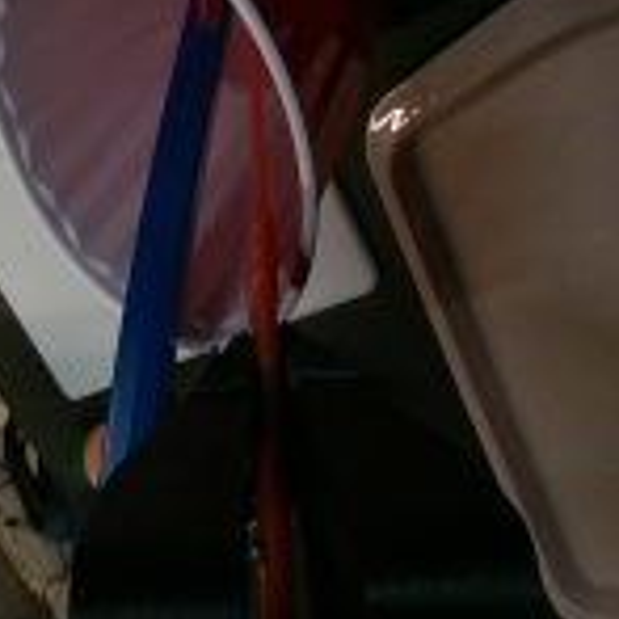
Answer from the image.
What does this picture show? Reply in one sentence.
Black gripper jaws and a thin red object are in front of a ribbed pinkish container with a pale rim, with a long blue stick-like object and a brownish tray nearby.
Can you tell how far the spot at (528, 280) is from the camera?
The spot at (528, 280) sits about 253mm away.
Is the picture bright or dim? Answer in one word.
Dim
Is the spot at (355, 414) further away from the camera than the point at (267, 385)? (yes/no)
No
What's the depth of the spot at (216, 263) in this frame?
It's 188mm away.
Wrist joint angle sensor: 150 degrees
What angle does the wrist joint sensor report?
150 degrees
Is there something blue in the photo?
Yes, a long blue object.
